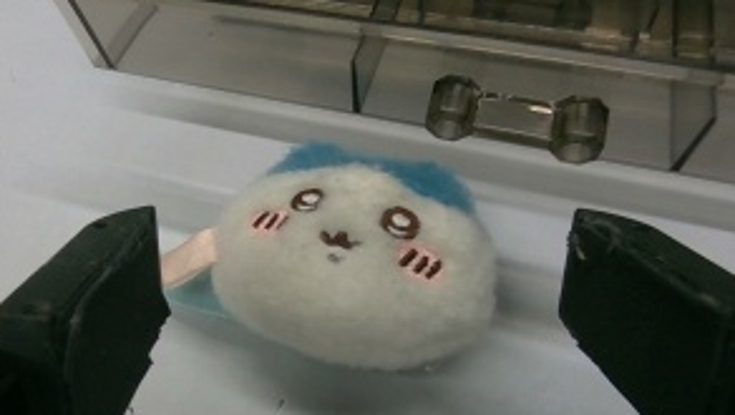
Q: What is the depth value of the plush at (353,272)? Use a full sentence.
A: The distance from the camera to the plush at (353,272) is 4.4 in.
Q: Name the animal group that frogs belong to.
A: Frogs are amphibians.
Q: What's the distance to the surface at (28,54) from the camera position? Use a full sentence.
A: The surface at (28,54) lies at roughly 8.1 in from the camera.
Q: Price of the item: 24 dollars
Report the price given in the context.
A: The price is 24 dollars.
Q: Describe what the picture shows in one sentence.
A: A white and blue plush toy with an embroidered face lies on a pale surface between two black gripper jaws, with a clear smoky plastic container behind it.
Q: Estimate the distance from the camera to the surface at (79,159). Use a full sentence.
A: In camera coordinates, the surface at (79,159) has a depth of 6.8 in.
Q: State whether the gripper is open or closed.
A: The gripper is open.
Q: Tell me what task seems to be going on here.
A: The gripper seems to be about to pick up the soft toy.
